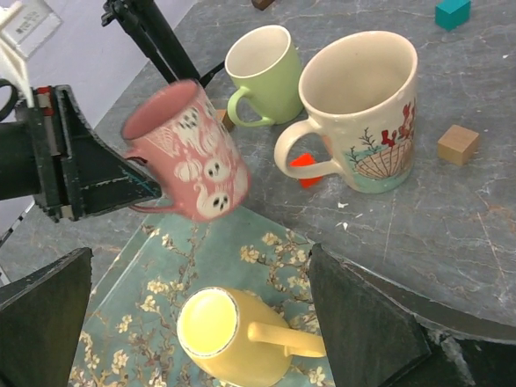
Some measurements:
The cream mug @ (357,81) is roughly 10 centimeters across.
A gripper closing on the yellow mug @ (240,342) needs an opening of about 7 centimeters.
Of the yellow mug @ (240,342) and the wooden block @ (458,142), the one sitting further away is the wooden block.
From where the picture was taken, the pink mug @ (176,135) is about 32 centimeters away.
